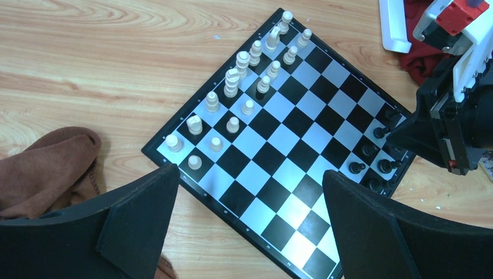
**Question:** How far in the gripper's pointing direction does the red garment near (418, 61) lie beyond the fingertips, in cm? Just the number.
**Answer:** 25.3

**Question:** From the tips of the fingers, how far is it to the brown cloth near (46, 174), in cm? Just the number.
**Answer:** 24.5

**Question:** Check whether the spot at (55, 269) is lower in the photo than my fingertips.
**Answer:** yes

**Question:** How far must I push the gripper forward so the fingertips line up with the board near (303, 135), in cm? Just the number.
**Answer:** 13.7

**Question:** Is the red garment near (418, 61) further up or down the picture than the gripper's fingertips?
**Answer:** up

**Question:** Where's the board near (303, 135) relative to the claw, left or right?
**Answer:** right

